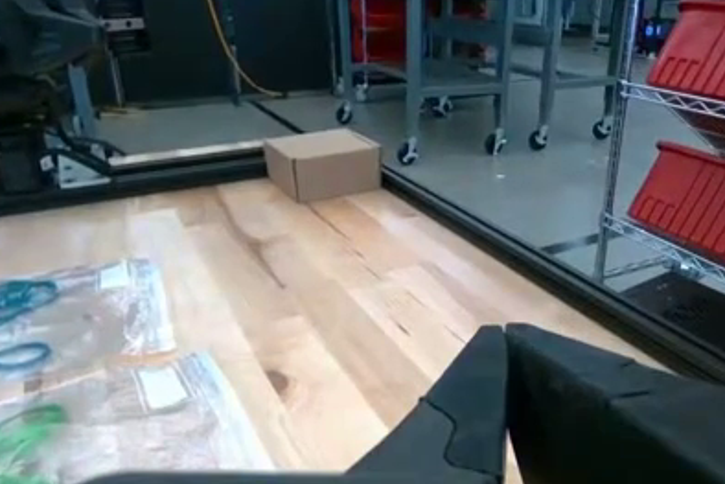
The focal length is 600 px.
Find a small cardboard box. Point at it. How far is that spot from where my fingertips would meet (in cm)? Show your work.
Where the fingertips would meet: pixel (503, 345), depth ≈ 10.9 cm
Small cardboard box: pixel (322, 164), depth ≈ 66.3 cm
Forward = object depth − fingertip depth = 66.3 − 10.9 = 55.4 cm
Right of the fingertips ≈ -14.7 cm
Down from the fingertips ≈ -10.6 cm
Distance = √(forward² + right² + down²) = √(55.4² + (-14.7)² + (-10.6)²) = 58.3 cm
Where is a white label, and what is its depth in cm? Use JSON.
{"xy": [162, 387], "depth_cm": 36.0}
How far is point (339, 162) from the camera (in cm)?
67.2
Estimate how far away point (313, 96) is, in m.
4.351
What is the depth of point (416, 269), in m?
0.514
